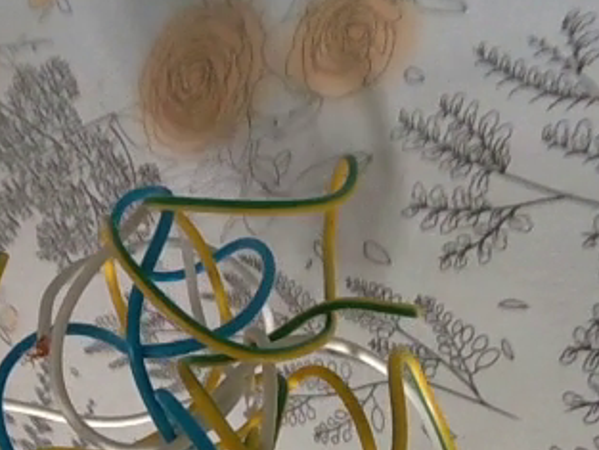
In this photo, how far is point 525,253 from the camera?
13.8cm

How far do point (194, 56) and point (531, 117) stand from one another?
0.087 meters

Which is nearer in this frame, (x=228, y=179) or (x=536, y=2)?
(x=536, y=2)

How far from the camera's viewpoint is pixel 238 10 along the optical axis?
185mm

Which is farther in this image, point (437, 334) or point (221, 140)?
point (221, 140)

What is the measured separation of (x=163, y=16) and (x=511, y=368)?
4.99 inches

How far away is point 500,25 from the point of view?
14.8 centimetres

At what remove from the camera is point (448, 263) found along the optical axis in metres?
0.145

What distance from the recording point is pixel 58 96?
21.7cm

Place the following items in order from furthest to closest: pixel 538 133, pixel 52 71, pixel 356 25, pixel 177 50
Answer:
pixel 52 71 > pixel 177 50 > pixel 356 25 > pixel 538 133

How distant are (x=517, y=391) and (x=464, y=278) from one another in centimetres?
2.3

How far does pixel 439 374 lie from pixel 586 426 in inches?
1.06

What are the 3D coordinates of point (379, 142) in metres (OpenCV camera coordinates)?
(0.016, -0.017, 0.157)

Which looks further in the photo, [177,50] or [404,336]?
[177,50]

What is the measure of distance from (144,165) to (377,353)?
0.270 feet

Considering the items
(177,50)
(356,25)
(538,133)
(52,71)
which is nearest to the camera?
(538,133)

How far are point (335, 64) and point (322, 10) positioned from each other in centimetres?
1.4

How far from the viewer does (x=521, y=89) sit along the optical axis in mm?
143

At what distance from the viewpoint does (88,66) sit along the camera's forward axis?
8.36 inches

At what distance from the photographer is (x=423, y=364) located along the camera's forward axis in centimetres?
14.4

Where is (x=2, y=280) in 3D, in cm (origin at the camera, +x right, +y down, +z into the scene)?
(-8.9, 1.7, 21.7)

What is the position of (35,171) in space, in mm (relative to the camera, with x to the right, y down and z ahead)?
(-79, -16, 218)

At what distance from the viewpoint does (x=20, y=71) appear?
230 millimetres
